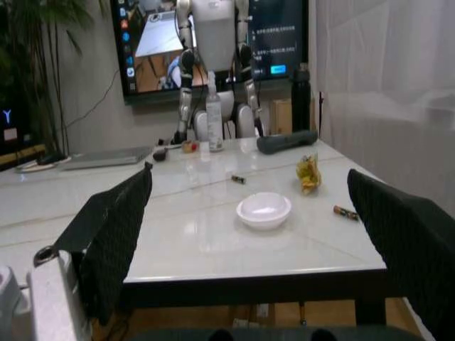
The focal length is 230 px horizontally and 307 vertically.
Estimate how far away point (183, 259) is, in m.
0.339
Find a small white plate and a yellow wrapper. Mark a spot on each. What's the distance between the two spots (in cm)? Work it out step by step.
Small white plate: pixel (263, 210), depth ≈ 41.2 cm
Yellow wrapper: pixel (308, 174), depth ≈ 49.5 cm
Offset across the image ≈ 12.1 cm
Depth offset = 49.5 - 41.2 = 8.3 cm
Straight-line distance = √(offset across the image² + depth offset²) = √(12.1² + 8.3²) = 14.7 cm
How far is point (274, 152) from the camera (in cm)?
76.6
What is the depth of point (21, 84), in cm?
223.8
